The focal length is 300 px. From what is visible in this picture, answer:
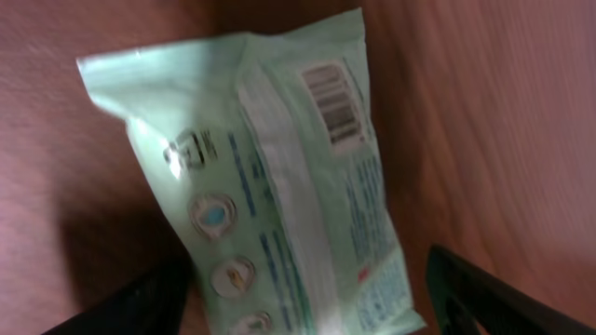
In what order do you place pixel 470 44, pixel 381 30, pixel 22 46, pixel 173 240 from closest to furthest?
pixel 22 46 < pixel 173 240 < pixel 381 30 < pixel 470 44

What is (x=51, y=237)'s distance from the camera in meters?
0.078

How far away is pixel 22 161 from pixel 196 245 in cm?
4.6

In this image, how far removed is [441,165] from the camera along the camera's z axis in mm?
157

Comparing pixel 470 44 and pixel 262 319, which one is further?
pixel 470 44

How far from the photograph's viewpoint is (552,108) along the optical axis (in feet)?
0.694

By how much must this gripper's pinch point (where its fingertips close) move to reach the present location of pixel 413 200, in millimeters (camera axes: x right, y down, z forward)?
(59, -18, 56)

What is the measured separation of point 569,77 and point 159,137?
0.914 feet

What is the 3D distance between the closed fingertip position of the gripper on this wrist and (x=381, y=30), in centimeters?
9.9

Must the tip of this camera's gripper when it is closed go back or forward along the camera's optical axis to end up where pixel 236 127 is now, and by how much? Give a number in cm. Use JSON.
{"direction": "back", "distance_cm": 2.2}

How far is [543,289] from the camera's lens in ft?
0.885

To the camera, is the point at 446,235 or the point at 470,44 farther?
the point at 446,235

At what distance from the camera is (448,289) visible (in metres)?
0.078

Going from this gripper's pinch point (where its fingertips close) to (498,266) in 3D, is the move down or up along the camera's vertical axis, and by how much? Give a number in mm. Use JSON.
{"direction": "down", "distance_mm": 37}

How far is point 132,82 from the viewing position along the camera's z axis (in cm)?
7.5

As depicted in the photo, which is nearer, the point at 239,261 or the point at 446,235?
the point at 239,261

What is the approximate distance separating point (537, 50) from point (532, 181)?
0.092 m

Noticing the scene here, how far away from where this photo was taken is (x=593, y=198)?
0.295m

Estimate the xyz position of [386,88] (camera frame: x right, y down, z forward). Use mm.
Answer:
(38, -33, 127)

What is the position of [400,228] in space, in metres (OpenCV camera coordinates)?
(0.052, 0.031, 0.149)

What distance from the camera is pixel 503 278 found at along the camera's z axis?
0.223 meters

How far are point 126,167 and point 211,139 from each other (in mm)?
31

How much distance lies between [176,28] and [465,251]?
19.5 centimetres

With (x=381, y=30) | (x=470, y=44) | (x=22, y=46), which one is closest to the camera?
(x=22, y=46)

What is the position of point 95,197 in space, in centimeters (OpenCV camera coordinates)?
(-5.4, 0.8, 8.1)

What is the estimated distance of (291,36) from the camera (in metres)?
0.098

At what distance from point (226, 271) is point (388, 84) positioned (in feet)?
0.320
